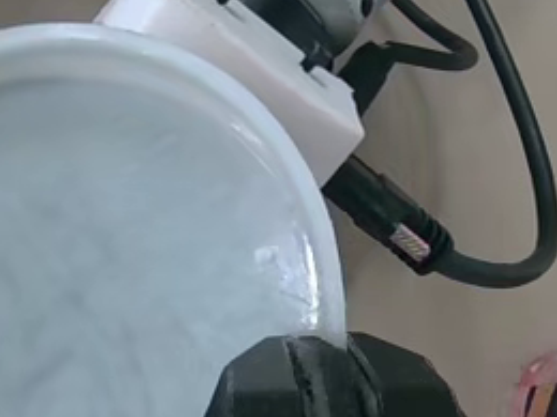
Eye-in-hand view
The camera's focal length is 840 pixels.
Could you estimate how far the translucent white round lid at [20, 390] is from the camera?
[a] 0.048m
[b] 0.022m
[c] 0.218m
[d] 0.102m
[d]
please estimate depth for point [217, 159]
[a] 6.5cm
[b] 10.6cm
[b]
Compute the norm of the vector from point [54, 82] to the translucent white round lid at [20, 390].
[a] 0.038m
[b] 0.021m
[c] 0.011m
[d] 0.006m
[a]
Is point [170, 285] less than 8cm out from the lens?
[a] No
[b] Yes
[a]
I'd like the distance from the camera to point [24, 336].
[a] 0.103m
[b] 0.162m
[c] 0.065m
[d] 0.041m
[a]
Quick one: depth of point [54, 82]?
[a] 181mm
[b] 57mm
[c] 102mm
[c]
